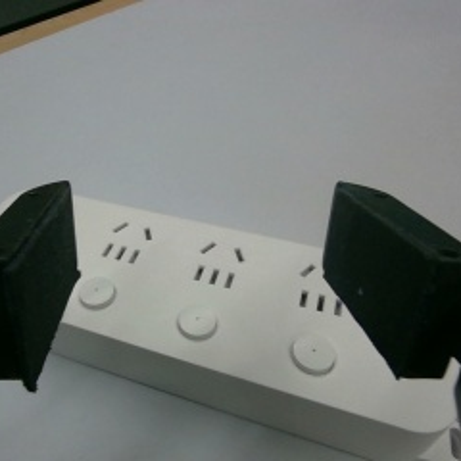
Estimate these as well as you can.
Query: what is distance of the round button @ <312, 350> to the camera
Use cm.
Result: 14.7 cm
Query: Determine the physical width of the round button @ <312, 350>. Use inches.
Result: 0.6 in
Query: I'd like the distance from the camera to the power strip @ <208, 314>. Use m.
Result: 0.160 m
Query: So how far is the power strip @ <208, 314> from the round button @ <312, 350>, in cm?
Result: 3.9 cm
